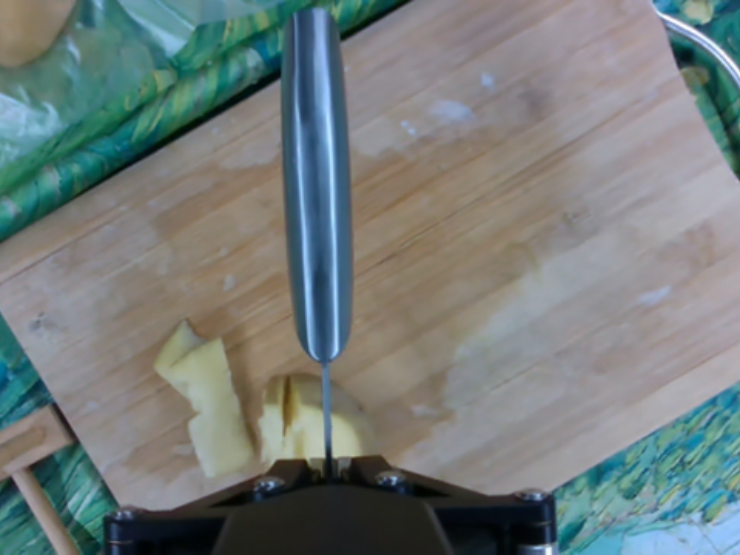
1. Depth-wise, which is further back, the point at 347,427 or the point at 318,248?
A: the point at 318,248 B: the point at 347,427
B
2. The point at 10,63 — depth?
A: 0.194 m B: 0.322 m
B
3. Let me know the depth of the point at 709,426.
A: 1.016 m B: 0.602 m C: 1.716 m D: 0.356 m
D
4. Can you estimate how far the point at 606,79 is from the point at 614,412?
A: 0.073 m B: 0.156 m
B
5. What depth does the camera see the point at 606,79 at?
A: 0.330 m B: 0.197 m
A
